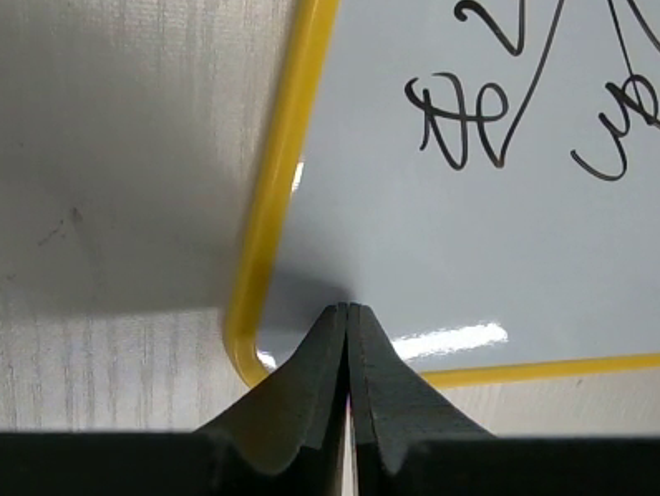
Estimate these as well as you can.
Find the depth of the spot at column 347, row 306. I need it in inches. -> roughly 5.6 inches
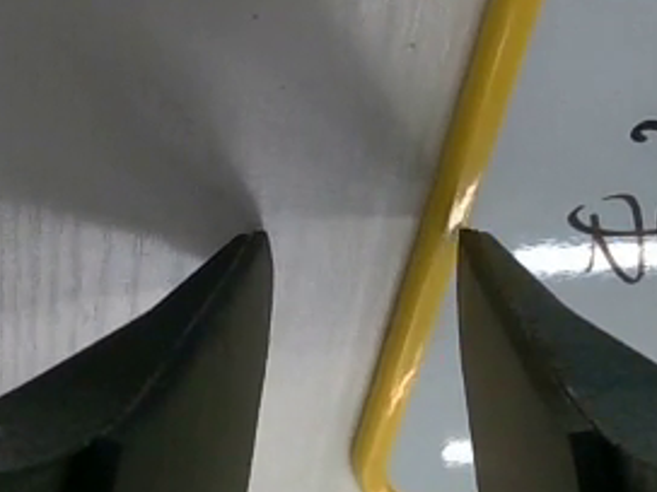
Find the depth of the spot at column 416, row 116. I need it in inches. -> roughly 5.8 inches
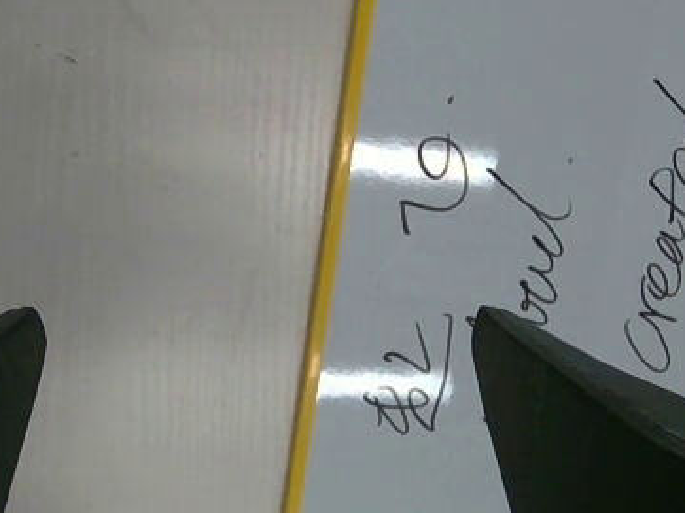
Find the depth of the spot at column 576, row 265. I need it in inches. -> roughly 12.7 inches
